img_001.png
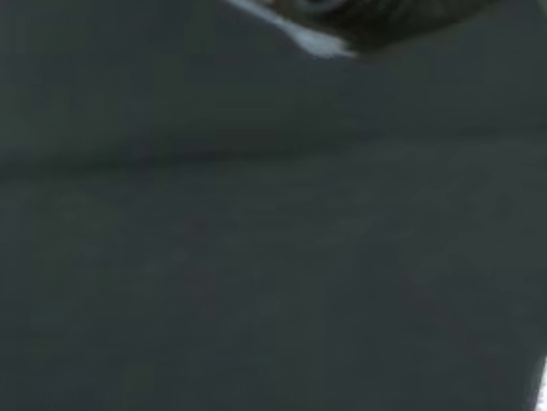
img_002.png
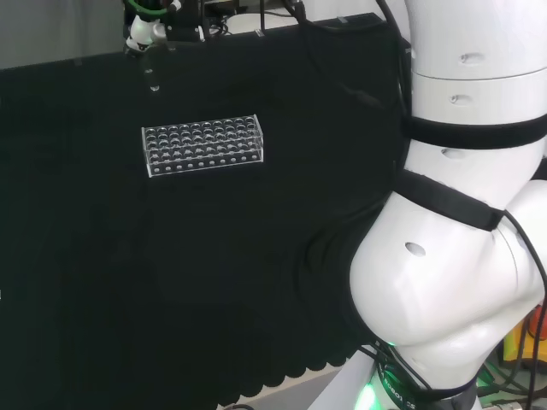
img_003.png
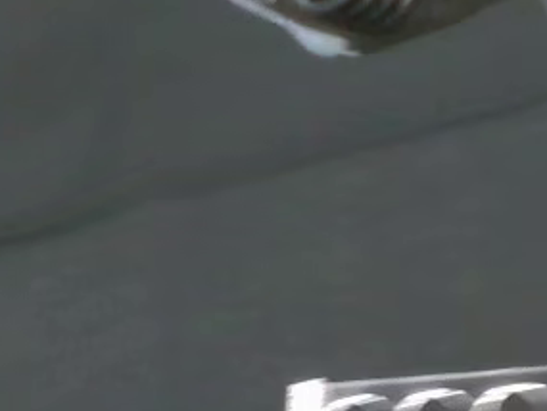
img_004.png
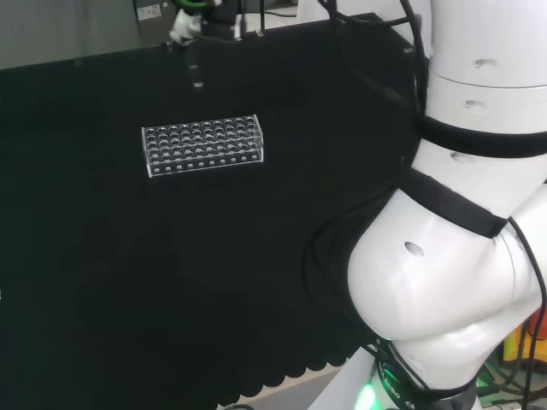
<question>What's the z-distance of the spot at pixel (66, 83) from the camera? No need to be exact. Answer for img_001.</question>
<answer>60 cm</answer>
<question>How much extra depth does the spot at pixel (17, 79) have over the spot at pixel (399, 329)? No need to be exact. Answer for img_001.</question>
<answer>17 cm</answer>
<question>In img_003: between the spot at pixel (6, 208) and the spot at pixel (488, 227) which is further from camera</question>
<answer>the spot at pixel (6, 208)</answer>
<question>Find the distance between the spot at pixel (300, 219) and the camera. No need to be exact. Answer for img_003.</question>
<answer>50 cm</answer>
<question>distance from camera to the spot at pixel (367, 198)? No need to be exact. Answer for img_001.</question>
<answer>49 cm</answer>
